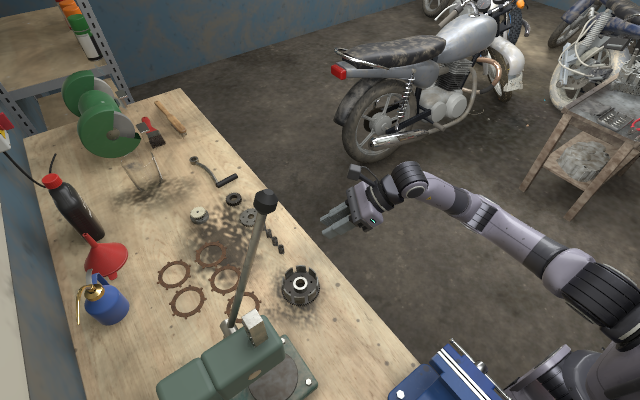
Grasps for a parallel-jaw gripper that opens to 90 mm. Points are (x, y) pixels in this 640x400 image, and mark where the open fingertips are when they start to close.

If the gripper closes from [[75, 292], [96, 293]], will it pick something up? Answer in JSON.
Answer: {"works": true}

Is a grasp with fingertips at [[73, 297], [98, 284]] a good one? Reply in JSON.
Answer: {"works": true}

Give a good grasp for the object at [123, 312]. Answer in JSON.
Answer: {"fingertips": [[83, 276], [107, 278]]}

